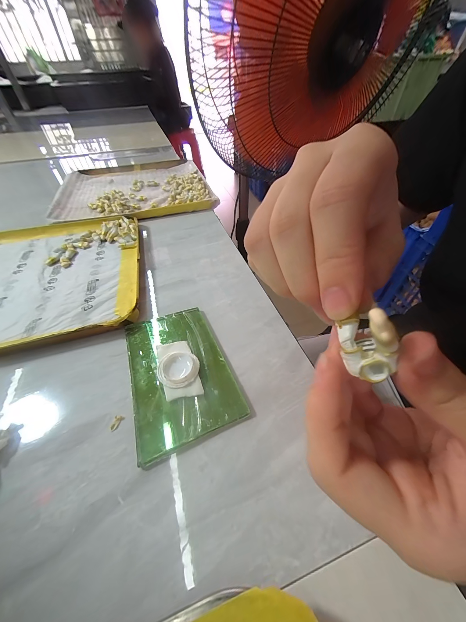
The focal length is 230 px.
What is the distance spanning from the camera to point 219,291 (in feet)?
0.743

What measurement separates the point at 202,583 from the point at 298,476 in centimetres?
6.1

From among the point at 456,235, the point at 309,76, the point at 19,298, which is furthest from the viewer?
the point at 309,76

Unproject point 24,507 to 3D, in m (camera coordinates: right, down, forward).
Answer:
(-0.107, 0.101, 0.116)

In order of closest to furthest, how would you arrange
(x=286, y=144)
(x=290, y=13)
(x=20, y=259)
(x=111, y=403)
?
(x=111, y=403) → (x=20, y=259) → (x=290, y=13) → (x=286, y=144)

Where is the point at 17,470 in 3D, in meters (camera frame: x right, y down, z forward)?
(-0.121, 0.090, 0.127)

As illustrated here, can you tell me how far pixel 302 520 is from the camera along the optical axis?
110mm

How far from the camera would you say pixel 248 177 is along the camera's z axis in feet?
1.877

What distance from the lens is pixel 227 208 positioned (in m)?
2.191

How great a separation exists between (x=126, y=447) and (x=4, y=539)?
0.060m

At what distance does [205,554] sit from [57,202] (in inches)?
17.85

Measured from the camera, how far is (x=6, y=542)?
4.22 inches

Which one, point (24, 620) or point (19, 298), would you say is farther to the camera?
point (19, 298)

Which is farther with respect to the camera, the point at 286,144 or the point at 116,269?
the point at 286,144

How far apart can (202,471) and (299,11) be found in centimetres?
53.4

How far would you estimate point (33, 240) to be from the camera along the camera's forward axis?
0.954 feet

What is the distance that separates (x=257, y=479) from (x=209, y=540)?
0.110 feet

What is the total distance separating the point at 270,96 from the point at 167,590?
544 millimetres

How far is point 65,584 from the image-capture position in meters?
0.098

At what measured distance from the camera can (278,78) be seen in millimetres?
348

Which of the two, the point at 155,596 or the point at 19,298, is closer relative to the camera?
the point at 155,596

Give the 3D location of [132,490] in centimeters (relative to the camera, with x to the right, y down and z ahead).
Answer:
(-5.3, 9.6, 12.0)

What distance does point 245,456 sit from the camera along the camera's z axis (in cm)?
13.0
